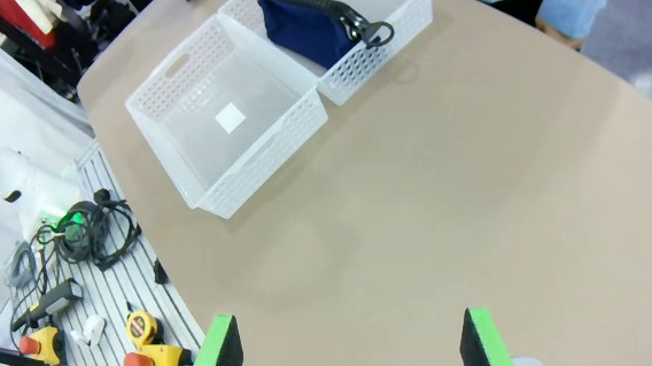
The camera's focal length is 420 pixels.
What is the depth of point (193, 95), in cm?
66.3
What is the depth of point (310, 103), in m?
0.499
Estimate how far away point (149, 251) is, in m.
0.747
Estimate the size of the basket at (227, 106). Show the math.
Real size ≈ 21.9 cm
Edges: (165, 170), (283, 52)
Apparent size = √((283 − 165)² + (170 − 52)²) = 167 px
